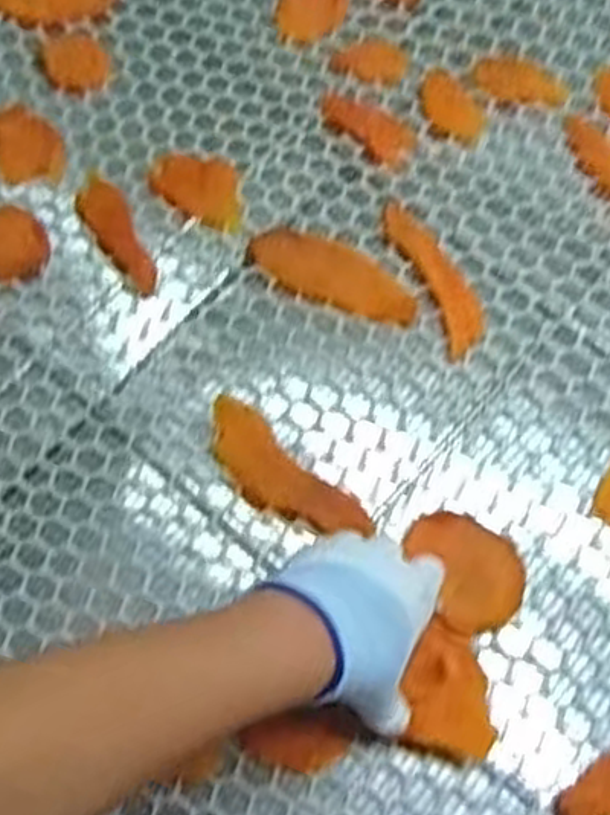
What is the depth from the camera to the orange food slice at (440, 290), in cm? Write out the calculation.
Edges: (393, 202), (472, 349)
Actual size across the line of sight ~ 11.2 cm
Size in the image = sqrt((472 - 393)**2 + (349 - 202)**2) = 167 px
Focal length ~ 1050 px
Depth = focal length * actual size / size in the image = 1050 * 11.2 / 167 = 70.4 cm
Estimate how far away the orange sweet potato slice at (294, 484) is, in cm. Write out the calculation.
Edges: (216, 398), (367, 535)
Actual size across the line of sight ~ 13.1 cm
Size in the image = sqrt((367 - 216)**2 + (535 - 398)**2) = 204 px
Depth = focal length * actual size / size in the image = 1050 * 13.1 / 204 = 67.4 cm
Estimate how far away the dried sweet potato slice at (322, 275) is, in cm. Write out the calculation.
Edges: (247, 246), (417, 304)
Actual size across the line of sight ~ 12.1 cm
Size in the image = sqrt((417 - 247)**2 + (304 - 246)**2) = 180 px
Depth = focal length * actual size / size in the image = 1050 * 12.1 / 180 = 70.6 cm
